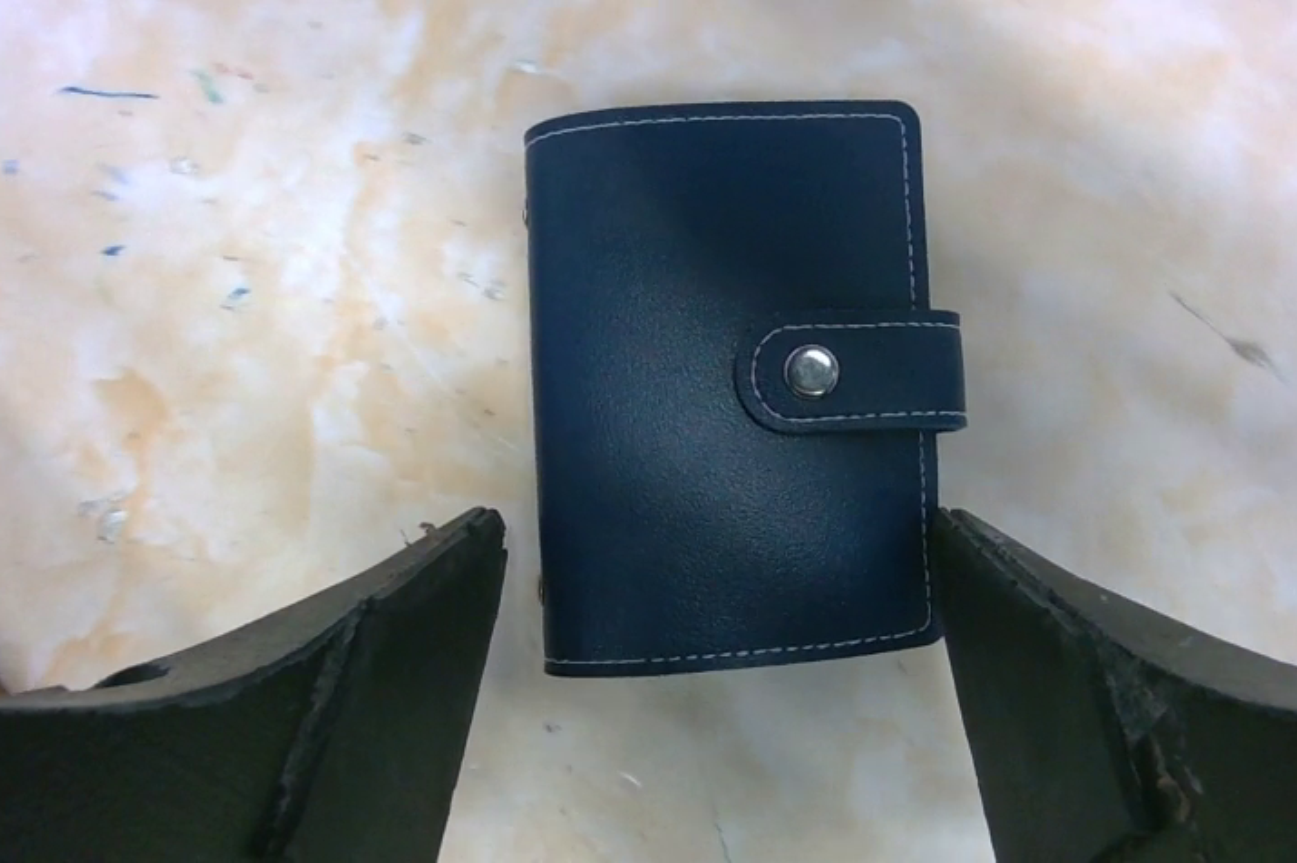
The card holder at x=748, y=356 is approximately 8 centimeters in width.
